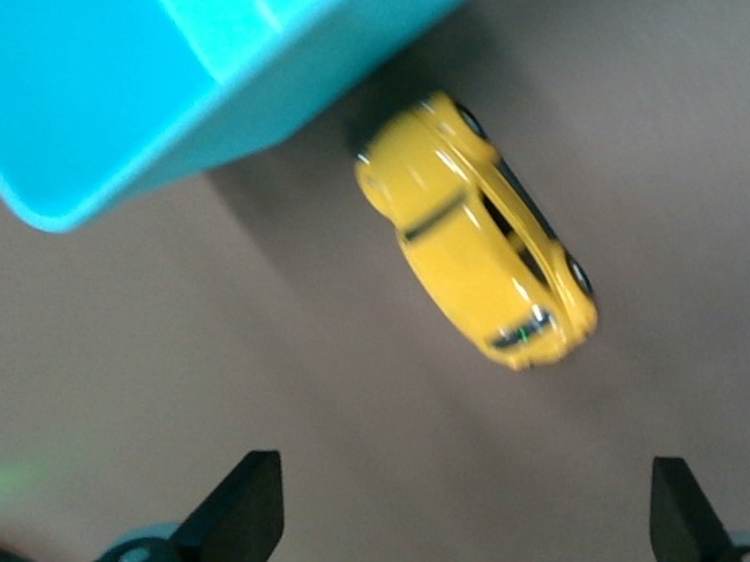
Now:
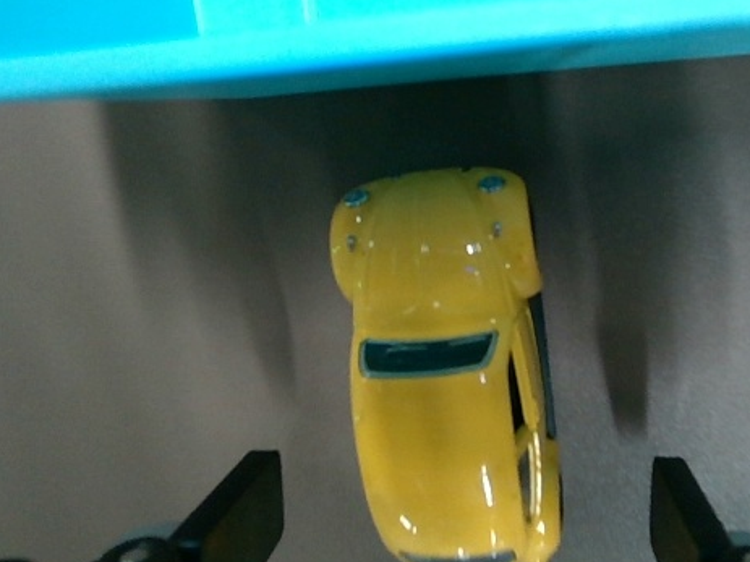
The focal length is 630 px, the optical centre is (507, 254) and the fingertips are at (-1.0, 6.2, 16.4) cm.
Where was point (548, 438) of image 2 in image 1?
[544, 241]
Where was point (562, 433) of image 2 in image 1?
[563, 236]
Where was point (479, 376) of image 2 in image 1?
[467, 214]
